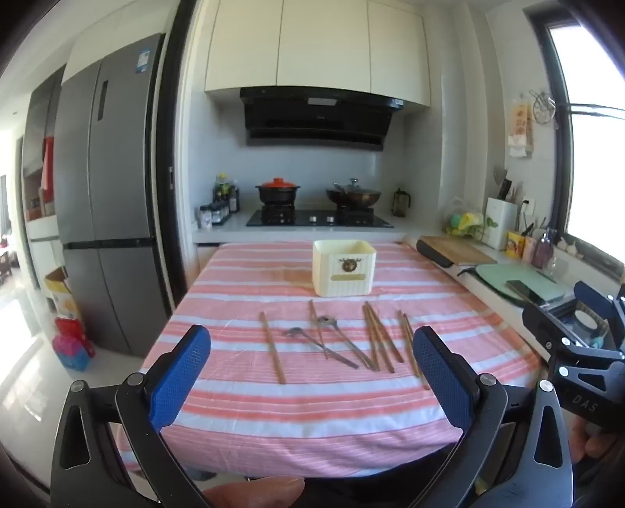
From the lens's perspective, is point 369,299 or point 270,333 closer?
point 270,333

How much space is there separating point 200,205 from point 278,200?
16.37 inches

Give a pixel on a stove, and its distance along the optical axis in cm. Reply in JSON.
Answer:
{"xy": [318, 218], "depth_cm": 129.4}

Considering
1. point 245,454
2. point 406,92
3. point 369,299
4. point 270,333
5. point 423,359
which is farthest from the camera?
point 406,92

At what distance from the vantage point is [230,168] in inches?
57.40

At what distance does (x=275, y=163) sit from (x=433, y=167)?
98.6cm

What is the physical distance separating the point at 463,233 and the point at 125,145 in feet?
5.608

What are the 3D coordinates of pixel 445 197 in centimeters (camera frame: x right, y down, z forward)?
(75.3, -34.1, 116.3)

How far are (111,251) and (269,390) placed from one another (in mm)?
1155

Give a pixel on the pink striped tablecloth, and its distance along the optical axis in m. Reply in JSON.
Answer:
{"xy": [312, 421], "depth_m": 0.296}

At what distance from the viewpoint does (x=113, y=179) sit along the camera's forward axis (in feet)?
2.688

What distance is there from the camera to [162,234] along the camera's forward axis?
933 millimetres

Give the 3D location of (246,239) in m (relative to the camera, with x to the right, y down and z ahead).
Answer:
(-0.287, -0.087, 1.052)

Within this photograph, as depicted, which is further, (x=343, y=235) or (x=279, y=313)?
(x=343, y=235)

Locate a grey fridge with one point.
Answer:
(105, 187)

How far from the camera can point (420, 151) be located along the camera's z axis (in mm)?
1287

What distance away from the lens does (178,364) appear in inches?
3.00

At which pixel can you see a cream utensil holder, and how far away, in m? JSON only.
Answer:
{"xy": [343, 267], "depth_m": 0.624}

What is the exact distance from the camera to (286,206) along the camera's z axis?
1298mm

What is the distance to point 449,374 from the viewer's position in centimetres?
7.2

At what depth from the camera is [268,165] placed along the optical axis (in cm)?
148.7
